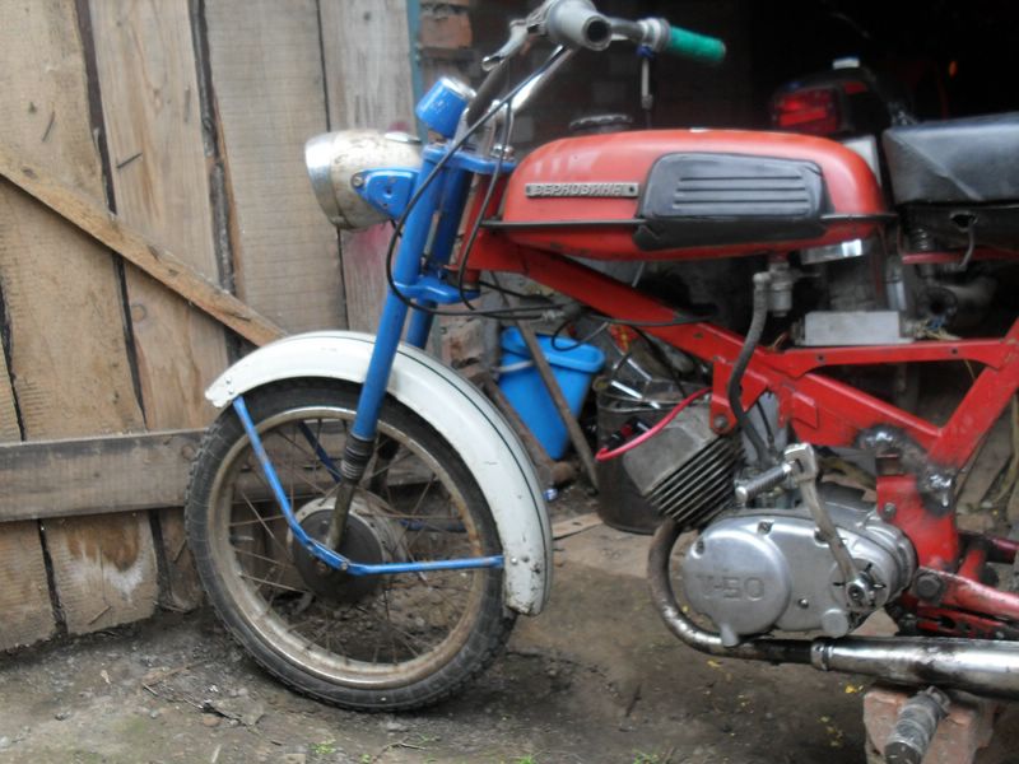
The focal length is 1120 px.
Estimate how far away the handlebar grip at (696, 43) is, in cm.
165.3
